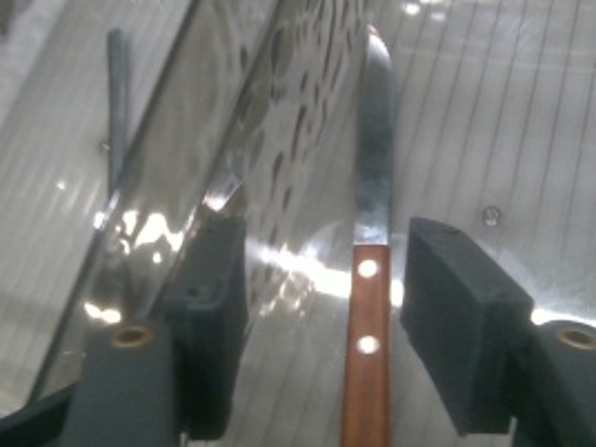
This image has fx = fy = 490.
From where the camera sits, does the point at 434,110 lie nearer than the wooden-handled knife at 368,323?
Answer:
no
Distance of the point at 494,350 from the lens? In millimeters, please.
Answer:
Approximately 72 mm.
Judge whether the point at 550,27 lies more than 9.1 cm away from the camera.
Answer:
yes
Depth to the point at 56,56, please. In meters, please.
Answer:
About 0.269 m.
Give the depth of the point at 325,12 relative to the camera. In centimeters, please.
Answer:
Looks like 18.3 cm.
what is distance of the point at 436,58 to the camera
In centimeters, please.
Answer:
Roughly 21.7 cm from the viewpoint.
